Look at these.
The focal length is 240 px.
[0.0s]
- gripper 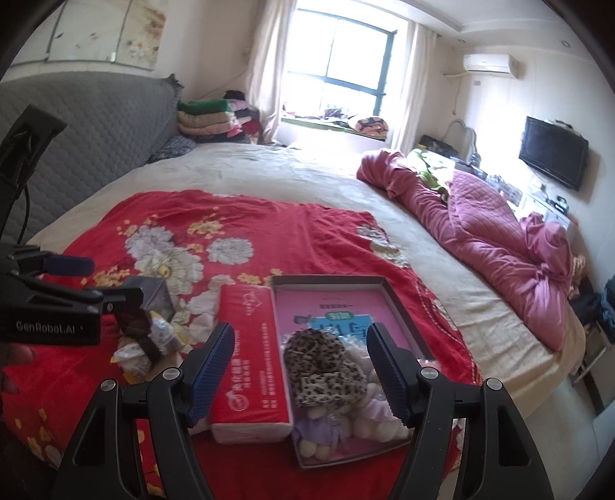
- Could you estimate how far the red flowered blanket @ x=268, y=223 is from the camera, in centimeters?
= 64.0
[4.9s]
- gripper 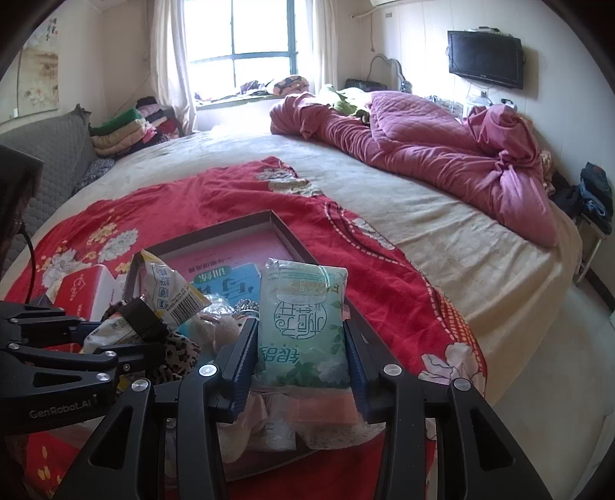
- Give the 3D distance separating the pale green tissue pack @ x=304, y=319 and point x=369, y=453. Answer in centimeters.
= 12.8
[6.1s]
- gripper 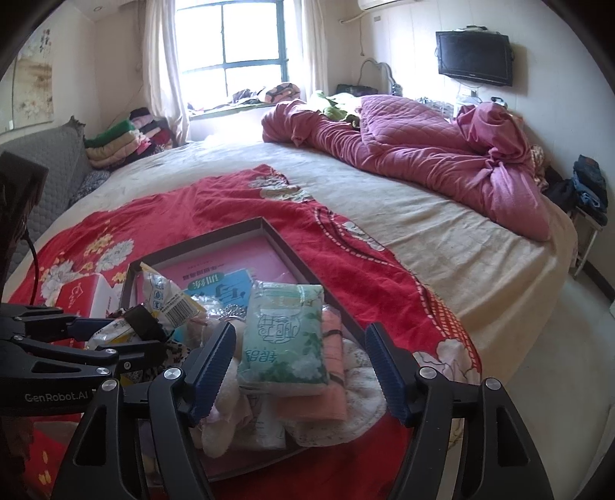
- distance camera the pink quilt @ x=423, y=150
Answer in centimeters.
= 51.8
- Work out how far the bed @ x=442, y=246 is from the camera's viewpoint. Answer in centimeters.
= 33.0
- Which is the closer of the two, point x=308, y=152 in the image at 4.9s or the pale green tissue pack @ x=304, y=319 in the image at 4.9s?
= pale green tissue pack @ x=304, y=319 in the image at 4.9s
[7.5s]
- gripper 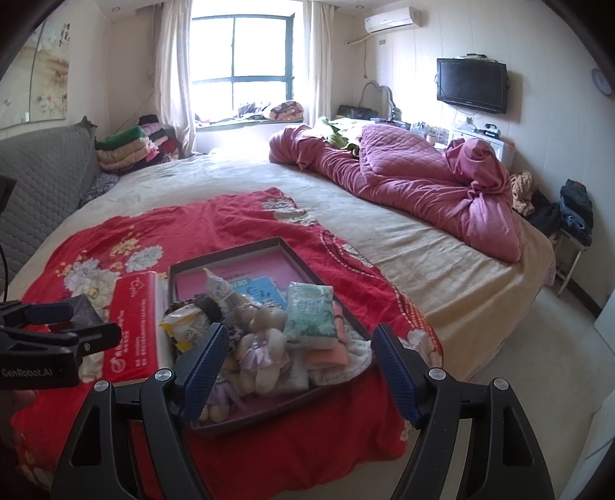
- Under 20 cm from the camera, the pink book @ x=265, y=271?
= no
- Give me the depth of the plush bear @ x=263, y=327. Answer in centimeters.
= 25.3
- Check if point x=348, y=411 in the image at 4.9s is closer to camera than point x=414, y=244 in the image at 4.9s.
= yes
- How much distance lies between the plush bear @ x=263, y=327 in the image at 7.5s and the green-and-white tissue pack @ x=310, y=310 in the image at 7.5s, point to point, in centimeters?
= 5.8
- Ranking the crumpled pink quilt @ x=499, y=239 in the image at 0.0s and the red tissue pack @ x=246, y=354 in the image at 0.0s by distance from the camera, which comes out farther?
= crumpled pink quilt
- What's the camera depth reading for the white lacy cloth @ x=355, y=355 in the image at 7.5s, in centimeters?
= 23.4
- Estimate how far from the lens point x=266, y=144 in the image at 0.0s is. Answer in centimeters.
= 235.7
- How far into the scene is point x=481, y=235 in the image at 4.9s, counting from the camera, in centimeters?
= 34.7
